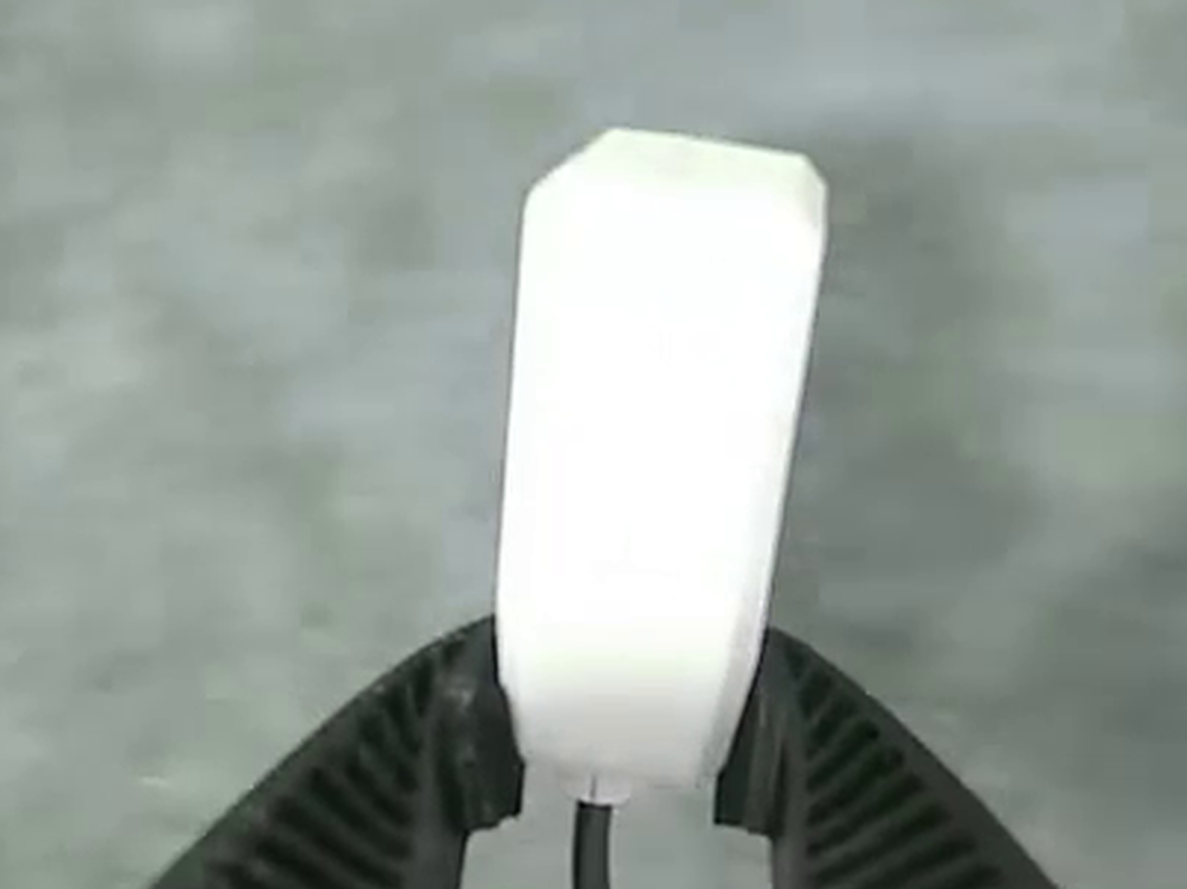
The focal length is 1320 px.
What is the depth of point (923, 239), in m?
0.153
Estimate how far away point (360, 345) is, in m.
0.149
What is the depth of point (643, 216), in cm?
10.5
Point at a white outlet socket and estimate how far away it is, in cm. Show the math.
Pixel: (652, 460)
Endpoints: (597, 803), (686, 138)
Size in pixels = √((686 − 597)² + (803 − 138)²) = 671 px
True size ≈ 6.1 cm
Distance from the camera = focal length × true size / size in pixels = 1320 × 6.1 / 671 = 12.0 cm
